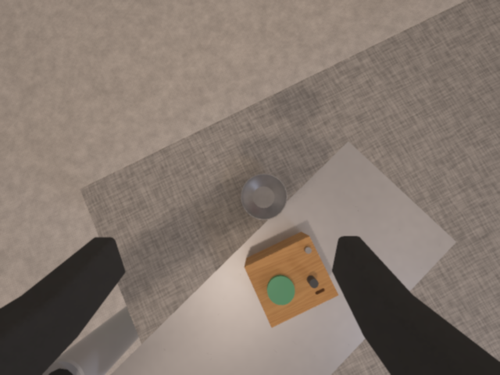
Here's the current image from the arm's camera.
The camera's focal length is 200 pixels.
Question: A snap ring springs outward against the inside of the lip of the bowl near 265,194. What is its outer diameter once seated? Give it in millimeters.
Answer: about 85 millimetres

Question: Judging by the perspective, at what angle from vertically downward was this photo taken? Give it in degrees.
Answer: about 6°

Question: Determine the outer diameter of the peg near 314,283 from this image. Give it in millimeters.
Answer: about 14 millimetres

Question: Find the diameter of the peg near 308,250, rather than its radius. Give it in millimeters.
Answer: about 10 millimetres

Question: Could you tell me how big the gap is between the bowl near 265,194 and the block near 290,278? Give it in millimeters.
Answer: about 49 millimetres

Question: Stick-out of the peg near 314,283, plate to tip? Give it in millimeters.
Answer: about 18 millimetres

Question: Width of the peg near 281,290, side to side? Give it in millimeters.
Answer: about 44 millimetres

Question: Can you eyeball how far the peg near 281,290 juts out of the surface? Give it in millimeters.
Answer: about 8 millimetres

